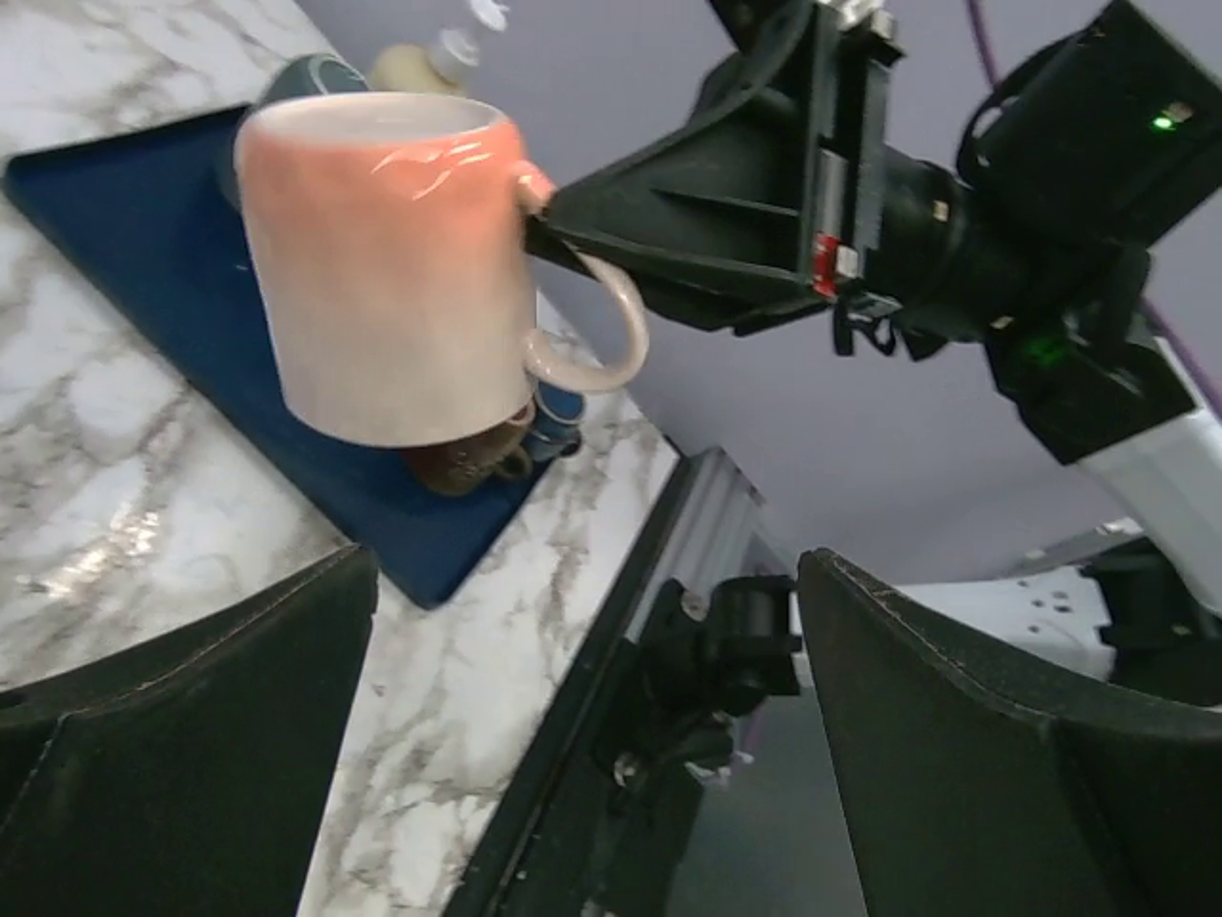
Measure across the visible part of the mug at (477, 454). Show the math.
Real span ≈ 8.3 cm
Endpoints: (417, 478), (522, 438)
Apparent span = √((522 − 417)² + (478 − 438)²) = 112 px
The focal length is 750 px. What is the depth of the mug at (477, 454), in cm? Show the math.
Distance = focal length × real span ÷ apparent span = 750 × 8.3 ÷ 112 = 55.6 cm
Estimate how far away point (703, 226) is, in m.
0.230
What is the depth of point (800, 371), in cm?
75.8
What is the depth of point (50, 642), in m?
0.349
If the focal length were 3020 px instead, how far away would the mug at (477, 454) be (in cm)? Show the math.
Distance = focal length × real span ÷ apparent span = 3020 × 8.3 ÷ 112 = 223.8 cm
